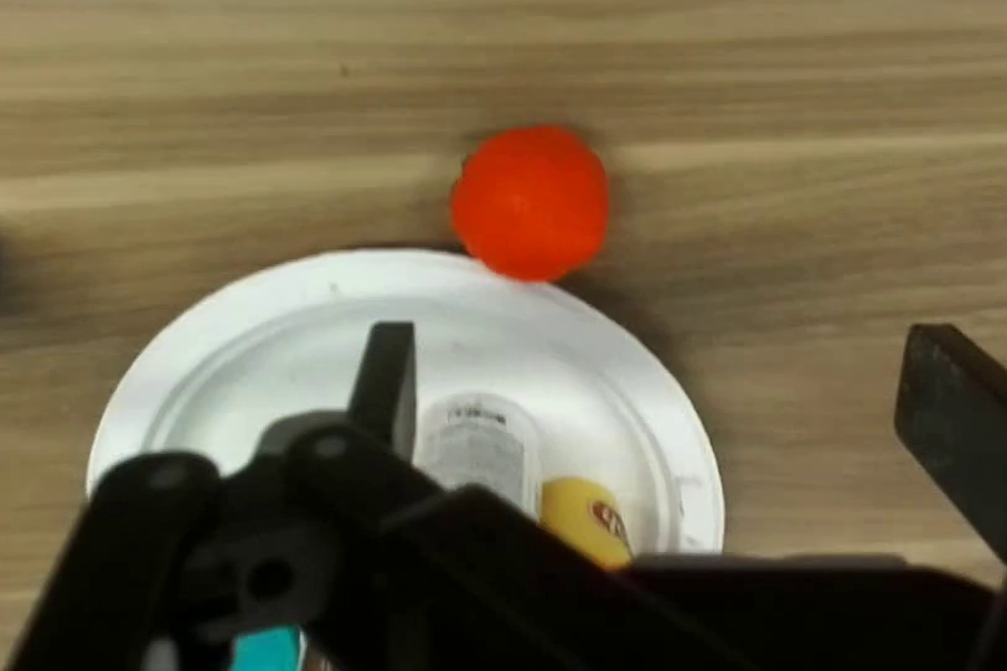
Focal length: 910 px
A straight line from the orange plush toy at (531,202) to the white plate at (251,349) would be 0.118 m long.
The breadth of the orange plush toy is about 0.045 m.
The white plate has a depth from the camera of 0.304 m.
